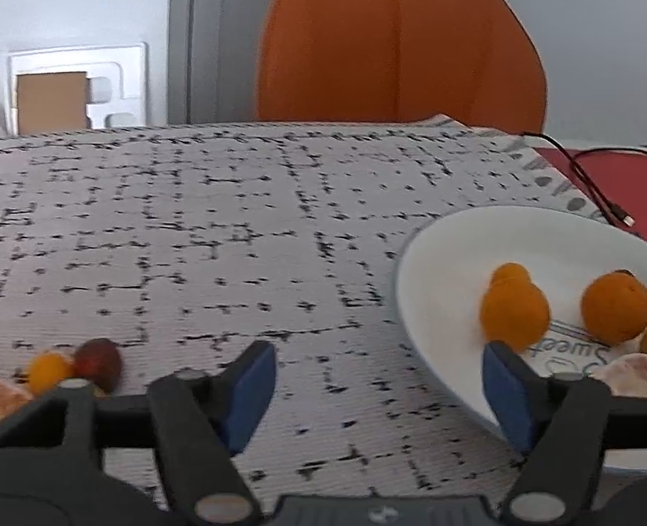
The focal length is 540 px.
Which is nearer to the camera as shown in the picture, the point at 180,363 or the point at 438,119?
the point at 180,363

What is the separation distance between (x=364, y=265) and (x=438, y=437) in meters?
0.126

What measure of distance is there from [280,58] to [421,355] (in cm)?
51.6

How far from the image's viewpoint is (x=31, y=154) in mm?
406

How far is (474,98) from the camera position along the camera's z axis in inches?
30.82

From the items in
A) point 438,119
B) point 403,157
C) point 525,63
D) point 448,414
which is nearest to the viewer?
point 448,414

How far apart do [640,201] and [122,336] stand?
464mm

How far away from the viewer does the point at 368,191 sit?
1.295 ft

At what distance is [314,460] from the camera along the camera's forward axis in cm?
21.0

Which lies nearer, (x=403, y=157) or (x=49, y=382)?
(x=49, y=382)

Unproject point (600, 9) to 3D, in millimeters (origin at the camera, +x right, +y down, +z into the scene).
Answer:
(584, -538, 938)

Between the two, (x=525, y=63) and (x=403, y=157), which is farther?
(x=525, y=63)

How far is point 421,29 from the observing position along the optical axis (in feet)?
2.455

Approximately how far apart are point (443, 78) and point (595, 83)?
474mm

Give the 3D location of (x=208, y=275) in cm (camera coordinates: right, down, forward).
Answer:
(-6.4, 0.7, 29.5)

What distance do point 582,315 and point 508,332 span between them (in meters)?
0.057

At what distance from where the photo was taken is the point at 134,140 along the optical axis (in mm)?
444

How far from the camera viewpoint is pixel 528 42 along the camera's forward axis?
2.467 ft

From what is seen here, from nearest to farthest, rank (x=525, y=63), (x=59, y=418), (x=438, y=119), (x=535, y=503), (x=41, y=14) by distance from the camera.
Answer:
(x=535, y=503) < (x=59, y=418) < (x=438, y=119) < (x=525, y=63) < (x=41, y=14)

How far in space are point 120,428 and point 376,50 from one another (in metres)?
0.729

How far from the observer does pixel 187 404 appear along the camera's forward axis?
0.296 ft

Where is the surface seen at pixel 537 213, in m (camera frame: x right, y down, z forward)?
(0.137, -0.031, 0.324)

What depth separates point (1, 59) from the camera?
1.363m
